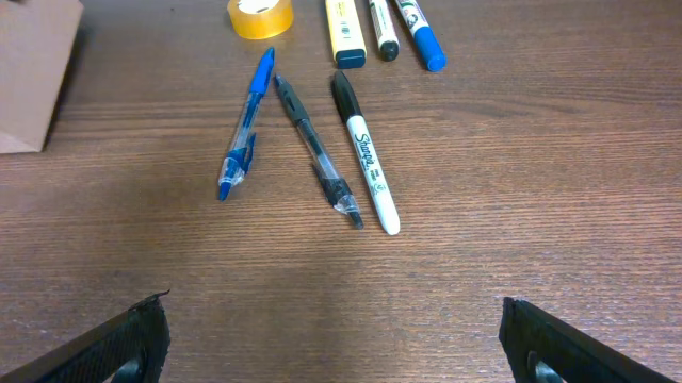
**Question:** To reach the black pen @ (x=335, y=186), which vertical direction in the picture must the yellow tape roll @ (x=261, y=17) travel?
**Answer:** Down

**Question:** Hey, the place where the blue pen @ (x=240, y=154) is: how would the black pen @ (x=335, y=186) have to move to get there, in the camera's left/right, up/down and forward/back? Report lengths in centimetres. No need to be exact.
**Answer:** Left by 6 centimeters; up by 2 centimeters; forward by 1 centimeter

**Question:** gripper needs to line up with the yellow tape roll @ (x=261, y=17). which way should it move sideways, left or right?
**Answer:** Left

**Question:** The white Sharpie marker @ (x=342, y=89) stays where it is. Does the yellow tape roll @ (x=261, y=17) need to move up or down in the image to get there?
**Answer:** Down

